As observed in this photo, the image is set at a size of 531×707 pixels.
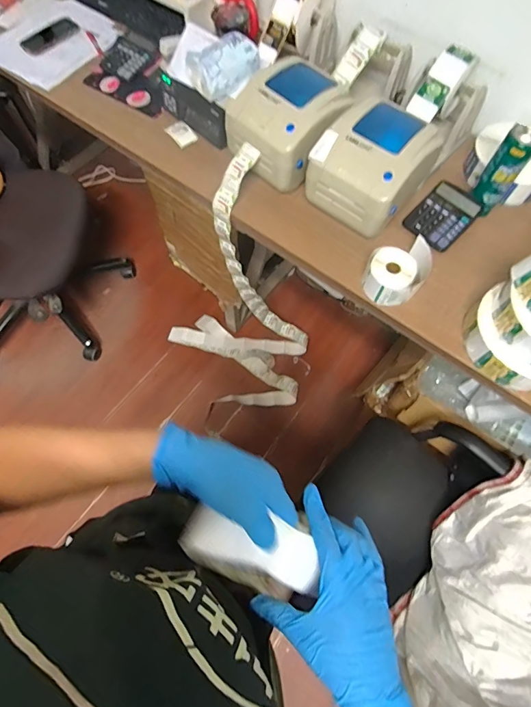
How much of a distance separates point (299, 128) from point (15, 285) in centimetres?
93.4

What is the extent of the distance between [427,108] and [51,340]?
57.03 inches

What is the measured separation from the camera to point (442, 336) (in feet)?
2.618

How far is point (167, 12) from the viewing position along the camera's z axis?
1.110 metres

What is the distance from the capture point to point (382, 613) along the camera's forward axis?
36.0 cm

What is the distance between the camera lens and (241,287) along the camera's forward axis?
121.2 cm

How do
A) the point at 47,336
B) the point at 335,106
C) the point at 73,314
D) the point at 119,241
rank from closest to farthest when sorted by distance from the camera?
the point at 335,106
the point at 73,314
the point at 47,336
the point at 119,241

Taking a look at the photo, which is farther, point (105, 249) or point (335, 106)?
point (105, 249)

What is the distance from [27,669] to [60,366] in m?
1.498

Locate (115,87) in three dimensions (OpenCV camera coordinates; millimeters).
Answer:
(-410, -731, 1082)

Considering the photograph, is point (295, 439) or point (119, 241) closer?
point (295, 439)

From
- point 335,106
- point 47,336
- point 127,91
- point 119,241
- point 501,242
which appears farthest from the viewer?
point 119,241

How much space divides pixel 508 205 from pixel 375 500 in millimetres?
787

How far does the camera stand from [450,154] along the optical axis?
3.137 ft

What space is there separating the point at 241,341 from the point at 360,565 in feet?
4.097

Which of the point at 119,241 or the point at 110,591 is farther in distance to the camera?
the point at 119,241

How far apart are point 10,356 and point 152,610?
1.560 m

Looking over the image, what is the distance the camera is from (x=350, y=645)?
333 mm

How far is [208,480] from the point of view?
34.0 cm

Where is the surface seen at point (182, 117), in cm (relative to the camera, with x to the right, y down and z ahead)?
(-21.2, -60.3, 100.6)

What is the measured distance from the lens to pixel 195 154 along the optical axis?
970mm

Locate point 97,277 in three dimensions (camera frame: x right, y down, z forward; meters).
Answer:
(-0.695, -0.313, 1.632)

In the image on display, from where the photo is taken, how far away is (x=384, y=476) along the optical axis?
1.031 meters
